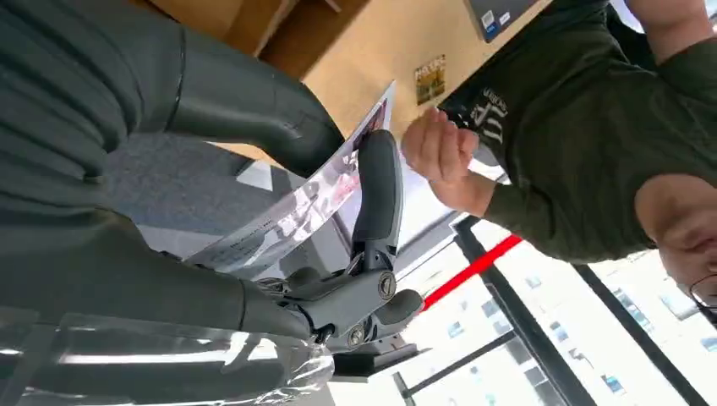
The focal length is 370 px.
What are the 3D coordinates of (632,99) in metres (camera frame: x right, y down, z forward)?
(0.506, -0.197, 0.672)

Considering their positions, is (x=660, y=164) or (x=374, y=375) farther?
(x=374, y=375)

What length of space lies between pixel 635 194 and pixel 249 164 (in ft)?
4.65

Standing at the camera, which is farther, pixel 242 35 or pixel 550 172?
pixel 550 172

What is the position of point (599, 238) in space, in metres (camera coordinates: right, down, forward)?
(0.466, 0.063, 0.702)

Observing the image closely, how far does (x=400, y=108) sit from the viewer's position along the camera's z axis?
605 mm

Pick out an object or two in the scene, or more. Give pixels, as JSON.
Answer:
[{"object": "card", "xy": [297, 207]}]

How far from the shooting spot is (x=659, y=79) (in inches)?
26.14

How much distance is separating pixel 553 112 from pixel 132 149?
1.34 metres

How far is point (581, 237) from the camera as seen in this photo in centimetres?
72.1

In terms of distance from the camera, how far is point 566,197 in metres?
0.73

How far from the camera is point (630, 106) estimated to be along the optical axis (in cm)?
66.9

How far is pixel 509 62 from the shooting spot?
2.798 ft

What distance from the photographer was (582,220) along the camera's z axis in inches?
28.12

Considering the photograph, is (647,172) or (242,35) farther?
(647,172)

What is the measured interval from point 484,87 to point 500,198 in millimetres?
322

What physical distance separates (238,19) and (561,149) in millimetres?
680

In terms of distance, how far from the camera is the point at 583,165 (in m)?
0.71
